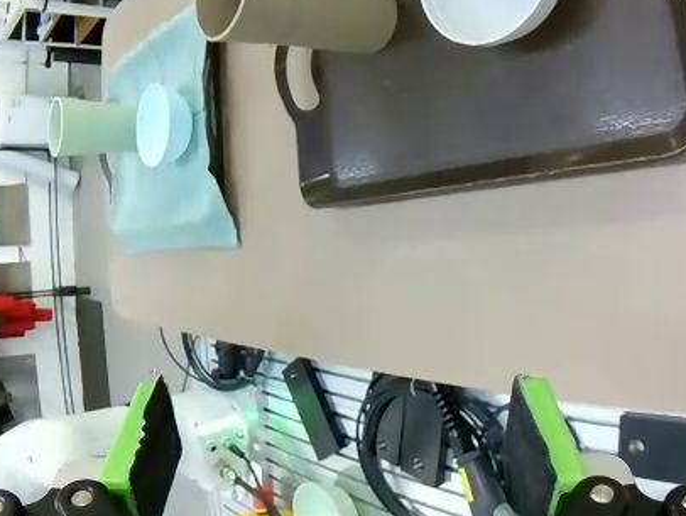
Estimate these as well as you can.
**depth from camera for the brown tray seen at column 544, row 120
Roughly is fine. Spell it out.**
forty-four centimetres

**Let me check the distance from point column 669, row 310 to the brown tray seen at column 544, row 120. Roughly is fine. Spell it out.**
seventeen centimetres

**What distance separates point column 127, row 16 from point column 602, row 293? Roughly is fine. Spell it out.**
one hundred two centimetres

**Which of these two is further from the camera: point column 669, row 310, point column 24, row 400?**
point column 24, row 400

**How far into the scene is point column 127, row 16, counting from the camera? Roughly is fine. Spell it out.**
one hundred eight centimetres

